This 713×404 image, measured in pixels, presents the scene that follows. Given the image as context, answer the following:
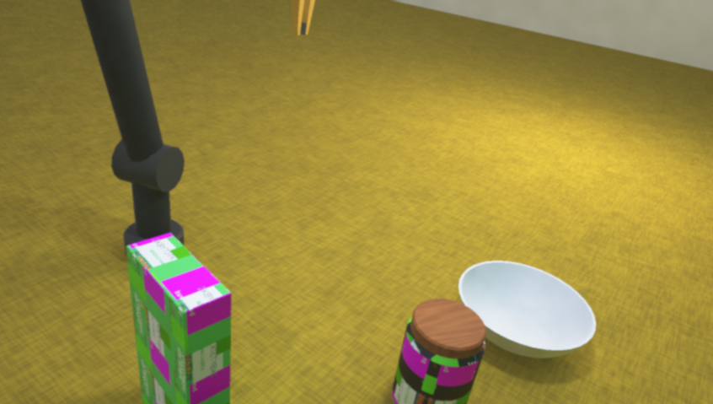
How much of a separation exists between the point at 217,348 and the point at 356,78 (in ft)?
4.75

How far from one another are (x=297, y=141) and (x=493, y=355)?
0.70 metres

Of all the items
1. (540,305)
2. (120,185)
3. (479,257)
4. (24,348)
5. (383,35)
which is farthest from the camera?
(383,35)

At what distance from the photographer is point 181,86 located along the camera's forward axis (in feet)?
4.63

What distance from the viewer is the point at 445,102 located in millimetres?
1617

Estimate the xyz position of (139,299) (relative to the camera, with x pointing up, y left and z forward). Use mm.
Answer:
(-83, 185, 425)

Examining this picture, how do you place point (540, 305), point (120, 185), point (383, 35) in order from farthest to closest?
point (383, 35) → point (120, 185) → point (540, 305)

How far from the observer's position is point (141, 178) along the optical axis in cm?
64.0

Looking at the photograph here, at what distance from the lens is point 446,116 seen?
1.48 m

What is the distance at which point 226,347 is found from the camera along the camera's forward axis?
0.41 metres

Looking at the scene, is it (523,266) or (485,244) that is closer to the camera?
(523,266)

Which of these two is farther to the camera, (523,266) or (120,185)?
(120,185)

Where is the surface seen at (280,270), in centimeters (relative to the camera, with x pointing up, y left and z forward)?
(-9.9, 11.1, 72.7)

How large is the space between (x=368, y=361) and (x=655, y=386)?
14.12 inches

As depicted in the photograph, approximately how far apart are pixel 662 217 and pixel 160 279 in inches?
41.17

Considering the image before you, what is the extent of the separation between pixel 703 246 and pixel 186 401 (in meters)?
0.99

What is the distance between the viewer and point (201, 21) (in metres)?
2.27

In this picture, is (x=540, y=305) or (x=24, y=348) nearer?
(x=24, y=348)

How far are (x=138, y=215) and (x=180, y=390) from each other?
1.120 ft

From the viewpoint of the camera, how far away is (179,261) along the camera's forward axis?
40.7cm

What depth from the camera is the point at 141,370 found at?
1.570 ft

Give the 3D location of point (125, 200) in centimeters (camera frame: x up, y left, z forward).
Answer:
(0.3, 38.9, 84.0)

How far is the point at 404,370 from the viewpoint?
1.674 feet
